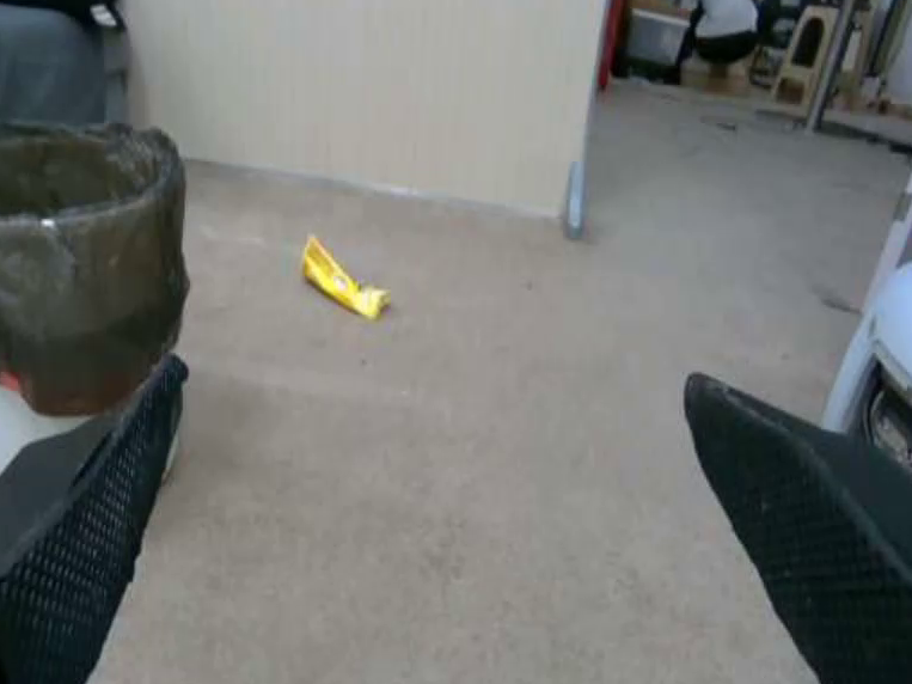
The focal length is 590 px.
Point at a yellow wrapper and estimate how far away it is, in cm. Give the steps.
Pixel: (342, 284)
Edge pixels: (302, 253), (382, 312)
Apparent span = sqrt((382 - 302)^2 + (312 - 253)^2) = 99 px
Real span ≈ 18.1 cm
Distance = focal length * real span / apparent span = 590 * 18.1 / 99 = 107.9 cm
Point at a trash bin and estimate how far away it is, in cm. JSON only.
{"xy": [44, 274], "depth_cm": 47.6}
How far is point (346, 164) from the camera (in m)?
1.561
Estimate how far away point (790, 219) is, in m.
1.729
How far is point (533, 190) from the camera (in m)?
1.514
